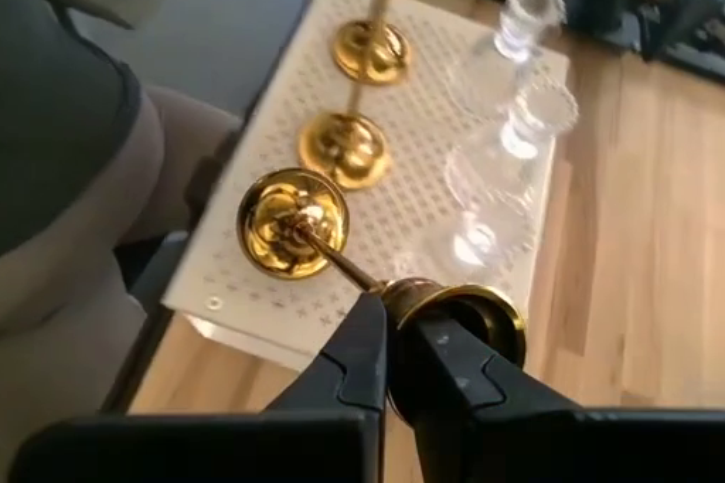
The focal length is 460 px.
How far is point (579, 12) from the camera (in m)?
0.637
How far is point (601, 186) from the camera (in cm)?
56.1
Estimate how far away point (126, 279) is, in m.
0.781
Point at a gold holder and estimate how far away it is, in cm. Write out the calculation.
Location: (370, 41)
Edges: (336, 32), (401, 32)
Size in the image = 401 - 336 = 65 px
Real size: about 5.4 cm
Distance = focal length * real size / size in the image = 460 * 5.4 / 65 = 38.2 cm
